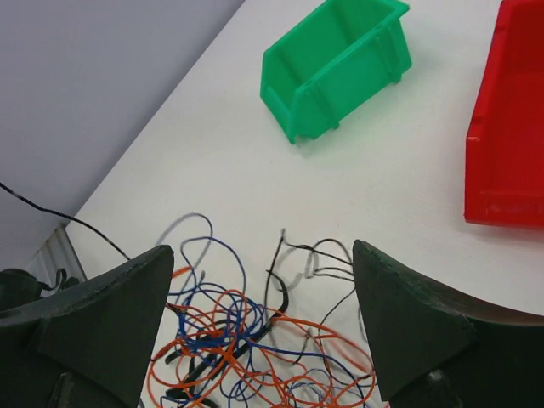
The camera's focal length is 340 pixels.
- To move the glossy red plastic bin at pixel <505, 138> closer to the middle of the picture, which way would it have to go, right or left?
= left
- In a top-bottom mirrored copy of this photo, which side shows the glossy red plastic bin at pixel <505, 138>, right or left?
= right
